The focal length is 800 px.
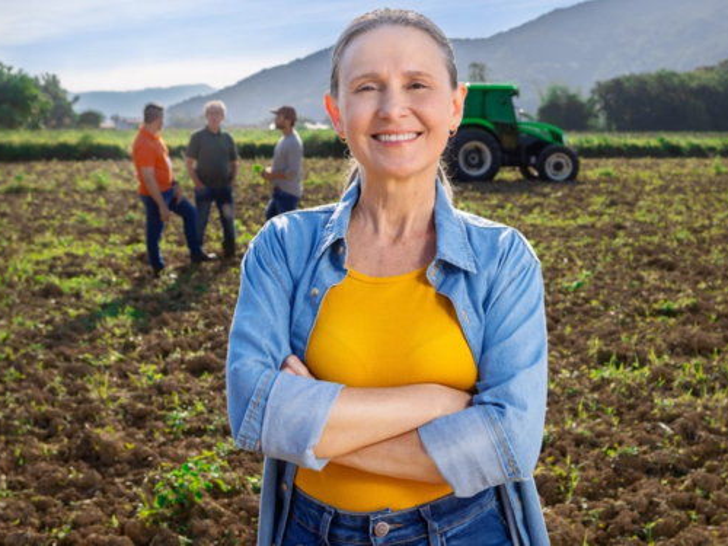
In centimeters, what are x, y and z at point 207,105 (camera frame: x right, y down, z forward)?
(-149, -159, 765)

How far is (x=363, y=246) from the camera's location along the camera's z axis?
5.52 ft

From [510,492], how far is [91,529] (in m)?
2.43

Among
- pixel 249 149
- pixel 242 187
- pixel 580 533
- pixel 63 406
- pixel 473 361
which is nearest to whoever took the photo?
pixel 473 361

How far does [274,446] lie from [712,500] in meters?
2.88

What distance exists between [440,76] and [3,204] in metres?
12.7

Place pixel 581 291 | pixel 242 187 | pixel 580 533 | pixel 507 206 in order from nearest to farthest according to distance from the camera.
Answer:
pixel 580 533, pixel 581 291, pixel 507 206, pixel 242 187

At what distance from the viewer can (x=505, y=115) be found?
15726mm

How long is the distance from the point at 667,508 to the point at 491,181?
12.6 metres

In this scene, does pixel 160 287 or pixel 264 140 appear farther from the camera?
pixel 264 140

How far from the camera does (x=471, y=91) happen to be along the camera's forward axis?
15914mm

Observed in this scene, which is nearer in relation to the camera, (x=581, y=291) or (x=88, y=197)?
(x=581, y=291)

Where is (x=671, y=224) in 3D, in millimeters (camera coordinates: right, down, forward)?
(4146, -647, 10836)

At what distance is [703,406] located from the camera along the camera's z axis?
15.4ft

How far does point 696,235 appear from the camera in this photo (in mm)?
10133

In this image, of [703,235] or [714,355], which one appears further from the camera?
[703,235]

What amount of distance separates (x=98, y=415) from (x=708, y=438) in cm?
337

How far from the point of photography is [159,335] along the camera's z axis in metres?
6.18

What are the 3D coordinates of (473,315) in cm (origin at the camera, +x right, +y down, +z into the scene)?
(22, 8, 159)

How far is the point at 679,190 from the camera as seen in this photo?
49.2 feet

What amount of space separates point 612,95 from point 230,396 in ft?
228

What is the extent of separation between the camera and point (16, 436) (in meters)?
4.52

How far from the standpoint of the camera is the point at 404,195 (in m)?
1.69
